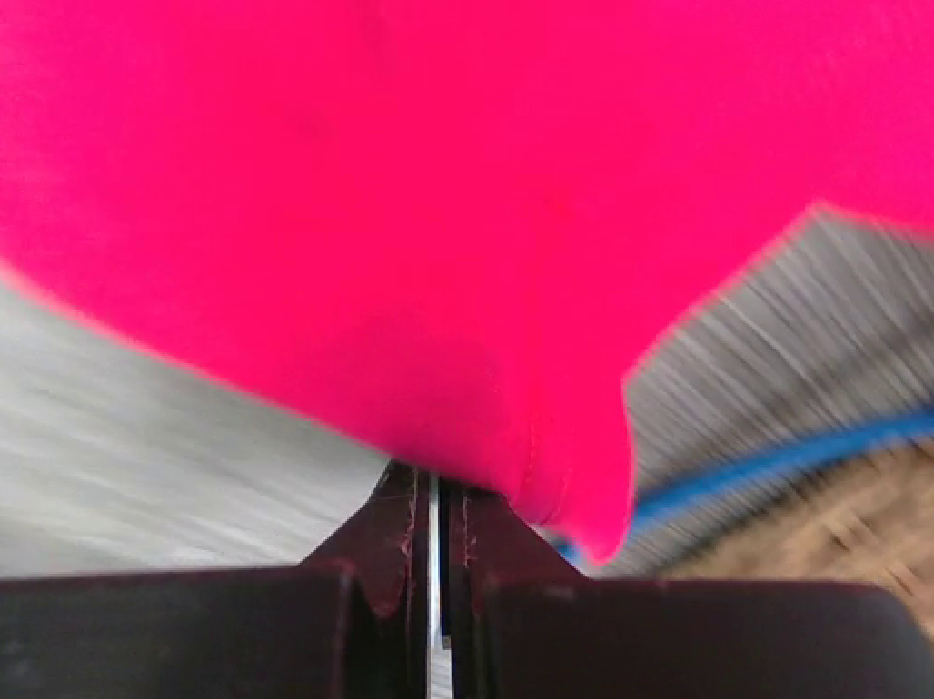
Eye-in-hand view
### depth from camera for the red cloth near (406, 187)
Give it in m. Format: JSON
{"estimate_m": 0.117}

### lateral delta fingertips to the red cloth
Give it in m. Format: JSON Use signs: + is right.
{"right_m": -0.006}

